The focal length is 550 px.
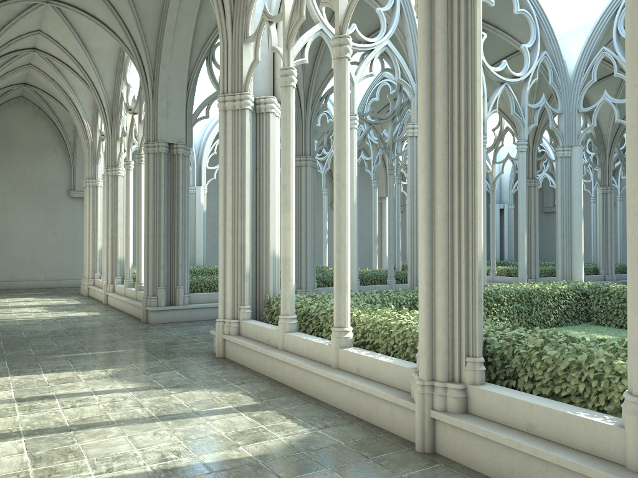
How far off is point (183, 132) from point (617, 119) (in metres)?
9.66

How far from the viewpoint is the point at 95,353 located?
28.8 ft

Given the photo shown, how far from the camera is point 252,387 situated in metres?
6.68

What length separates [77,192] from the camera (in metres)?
23.2

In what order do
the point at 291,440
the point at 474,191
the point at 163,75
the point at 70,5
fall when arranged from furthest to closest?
the point at 70,5 > the point at 163,75 > the point at 291,440 > the point at 474,191

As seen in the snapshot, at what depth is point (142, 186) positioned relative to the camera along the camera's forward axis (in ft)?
46.2

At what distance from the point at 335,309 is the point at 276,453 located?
1962mm

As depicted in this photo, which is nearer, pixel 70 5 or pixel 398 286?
pixel 70 5

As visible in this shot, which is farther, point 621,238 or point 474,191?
point 621,238

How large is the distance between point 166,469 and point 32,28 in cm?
1490

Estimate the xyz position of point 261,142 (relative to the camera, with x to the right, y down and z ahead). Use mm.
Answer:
(-900, -1529, 8719)

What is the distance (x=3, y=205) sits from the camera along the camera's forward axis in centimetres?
2203

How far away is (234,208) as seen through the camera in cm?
853

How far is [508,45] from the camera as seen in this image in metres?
16.2

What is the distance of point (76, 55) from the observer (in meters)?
15.7

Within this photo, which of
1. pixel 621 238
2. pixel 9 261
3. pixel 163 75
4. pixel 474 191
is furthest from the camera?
pixel 621 238

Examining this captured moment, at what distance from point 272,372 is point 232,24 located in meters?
5.30

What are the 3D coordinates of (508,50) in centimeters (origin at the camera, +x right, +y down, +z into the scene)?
(563, -561, 1639)

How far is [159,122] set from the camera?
12.4 metres

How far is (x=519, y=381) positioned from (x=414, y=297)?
15.2 ft

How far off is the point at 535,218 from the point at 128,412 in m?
16.8

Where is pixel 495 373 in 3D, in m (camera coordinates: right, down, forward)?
(1.52, 1.16, 4.76)

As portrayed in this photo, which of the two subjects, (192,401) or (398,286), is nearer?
(192,401)
